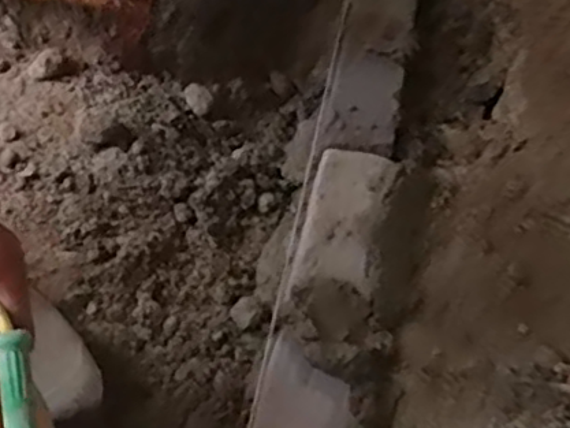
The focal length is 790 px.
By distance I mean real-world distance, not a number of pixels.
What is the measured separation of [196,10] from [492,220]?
1.500 feet

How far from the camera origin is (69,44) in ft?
3.151

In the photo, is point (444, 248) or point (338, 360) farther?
point (444, 248)

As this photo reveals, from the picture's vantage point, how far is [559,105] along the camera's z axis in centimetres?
93.9

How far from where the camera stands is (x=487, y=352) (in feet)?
2.330

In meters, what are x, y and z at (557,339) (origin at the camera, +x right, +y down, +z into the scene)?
(0.232, 0.111, 0.742)

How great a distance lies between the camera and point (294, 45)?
108.3cm

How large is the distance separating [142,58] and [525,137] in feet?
1.459

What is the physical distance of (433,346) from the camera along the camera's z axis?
0.706m

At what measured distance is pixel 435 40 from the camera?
108.6 centimetres

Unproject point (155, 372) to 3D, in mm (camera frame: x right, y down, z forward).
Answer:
(-119, 144, 708)

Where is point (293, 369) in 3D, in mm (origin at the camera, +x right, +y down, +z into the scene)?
(5, 126, 648)

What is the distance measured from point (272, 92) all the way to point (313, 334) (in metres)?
0.458

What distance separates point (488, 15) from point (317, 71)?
21.7cm

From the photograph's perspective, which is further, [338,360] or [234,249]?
[234,249]

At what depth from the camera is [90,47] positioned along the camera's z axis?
94.9cm

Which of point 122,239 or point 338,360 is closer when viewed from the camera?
point 338,360

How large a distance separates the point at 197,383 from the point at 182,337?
0.050 meters

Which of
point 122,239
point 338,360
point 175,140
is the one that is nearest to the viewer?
point 338,360

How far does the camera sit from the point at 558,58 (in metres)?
1.003

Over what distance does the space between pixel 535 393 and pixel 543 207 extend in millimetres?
221

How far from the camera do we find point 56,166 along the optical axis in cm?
81.7

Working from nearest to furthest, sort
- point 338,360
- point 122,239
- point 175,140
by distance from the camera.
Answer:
point 338,360
point 122,239
point 175,140
